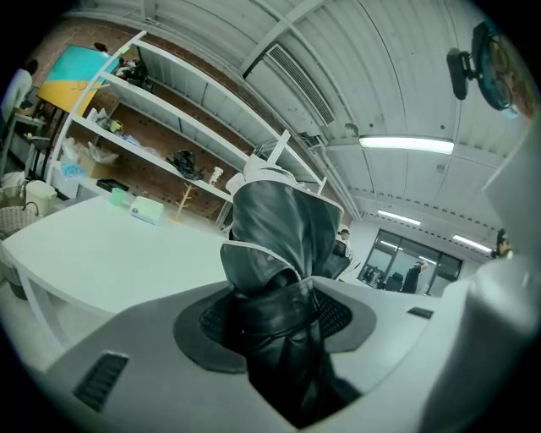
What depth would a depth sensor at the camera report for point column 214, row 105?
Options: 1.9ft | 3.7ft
3.7ft
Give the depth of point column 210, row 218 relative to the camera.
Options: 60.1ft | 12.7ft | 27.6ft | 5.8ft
5.8ft
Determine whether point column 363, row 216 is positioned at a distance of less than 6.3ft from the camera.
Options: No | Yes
No
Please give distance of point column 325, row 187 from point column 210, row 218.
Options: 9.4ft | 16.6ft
9.4ft
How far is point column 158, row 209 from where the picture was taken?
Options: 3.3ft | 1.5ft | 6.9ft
1.5ft
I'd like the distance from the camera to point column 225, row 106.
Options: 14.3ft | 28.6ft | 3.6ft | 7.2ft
3.6ft
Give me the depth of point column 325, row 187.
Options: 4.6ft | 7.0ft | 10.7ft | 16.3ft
10.7ft
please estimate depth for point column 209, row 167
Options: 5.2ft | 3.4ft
5.2ft
